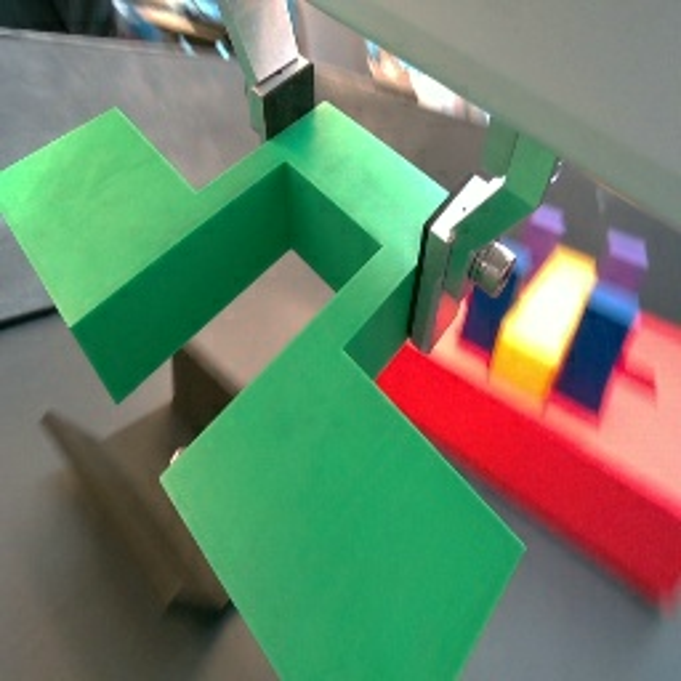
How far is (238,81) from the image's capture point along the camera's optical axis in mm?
569

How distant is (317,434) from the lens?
0.094m

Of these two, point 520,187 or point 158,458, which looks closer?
point 520,187

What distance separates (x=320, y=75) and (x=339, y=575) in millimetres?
691

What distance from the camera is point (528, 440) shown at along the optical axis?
0.272 metres

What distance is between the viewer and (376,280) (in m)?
0.116

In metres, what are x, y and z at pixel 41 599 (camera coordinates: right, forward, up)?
(-0.140, 0.198, -0.094)

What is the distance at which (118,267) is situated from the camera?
0.116 metres

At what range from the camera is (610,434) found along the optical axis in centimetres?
25.9

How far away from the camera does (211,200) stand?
0.424ft

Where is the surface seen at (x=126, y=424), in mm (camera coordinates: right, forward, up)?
(-143, 285, -44)

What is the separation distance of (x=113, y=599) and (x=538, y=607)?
22.7cm

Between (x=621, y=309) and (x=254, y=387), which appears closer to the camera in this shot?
(x=254, y=387)

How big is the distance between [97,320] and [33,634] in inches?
5.82

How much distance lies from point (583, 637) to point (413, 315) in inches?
7.63

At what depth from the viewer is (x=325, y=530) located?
0.084m

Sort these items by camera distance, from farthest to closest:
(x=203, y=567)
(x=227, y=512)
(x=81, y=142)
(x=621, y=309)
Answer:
(x=621, y=309) → (x=203, y=567) → (x=81, y=142) → (x=227, y=512)

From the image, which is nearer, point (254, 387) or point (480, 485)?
point (254, 387)

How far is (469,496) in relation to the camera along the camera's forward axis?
0.087 m

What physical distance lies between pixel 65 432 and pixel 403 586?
0.209m

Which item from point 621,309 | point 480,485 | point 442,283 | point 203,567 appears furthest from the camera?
point 480,485

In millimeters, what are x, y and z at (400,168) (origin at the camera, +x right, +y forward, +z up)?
(23, 140, 43)

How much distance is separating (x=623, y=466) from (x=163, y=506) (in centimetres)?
26.7
